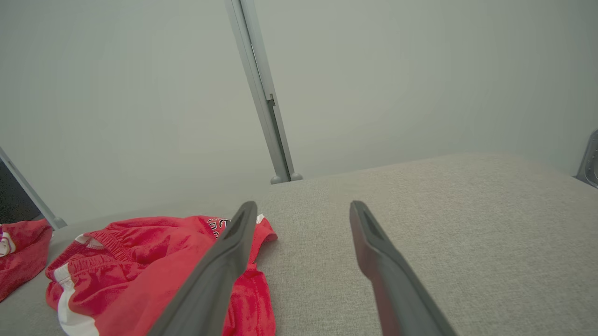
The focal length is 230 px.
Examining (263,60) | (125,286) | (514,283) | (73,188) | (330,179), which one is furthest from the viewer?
(73,188)

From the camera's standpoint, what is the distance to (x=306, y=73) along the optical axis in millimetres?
634

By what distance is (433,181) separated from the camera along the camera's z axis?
0.344m

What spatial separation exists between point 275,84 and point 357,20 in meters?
0.263

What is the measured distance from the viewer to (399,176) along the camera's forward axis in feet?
1.252

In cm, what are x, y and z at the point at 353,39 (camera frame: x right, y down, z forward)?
(13.8, -38.0, 58.8)

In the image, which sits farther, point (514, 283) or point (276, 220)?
point (276, 220)

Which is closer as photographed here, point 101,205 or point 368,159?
point 368,159

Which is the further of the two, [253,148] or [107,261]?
[253,148]

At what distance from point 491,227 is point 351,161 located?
526 millimetres

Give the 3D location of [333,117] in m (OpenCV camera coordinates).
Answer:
(0.100, -0.206, 0.686)

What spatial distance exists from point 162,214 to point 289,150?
0.419 metres

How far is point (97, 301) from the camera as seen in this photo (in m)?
0.224

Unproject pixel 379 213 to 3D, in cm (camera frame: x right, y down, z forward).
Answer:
(10.3, 3.5, 29.8)

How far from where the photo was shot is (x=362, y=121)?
26.99 inches

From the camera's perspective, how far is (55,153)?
77.2 cm

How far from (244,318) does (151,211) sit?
1.269 feet

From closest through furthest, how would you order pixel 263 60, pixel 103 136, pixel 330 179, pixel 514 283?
pixel 514 283, pixel 330 179, pixel 263 60, pixel 103 136

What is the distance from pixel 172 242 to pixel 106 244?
13.1cm

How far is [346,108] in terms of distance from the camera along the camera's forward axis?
2.204 ft

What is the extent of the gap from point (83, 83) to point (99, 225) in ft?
1.613

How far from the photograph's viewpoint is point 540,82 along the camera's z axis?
592 mm

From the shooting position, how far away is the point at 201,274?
6.8 cm
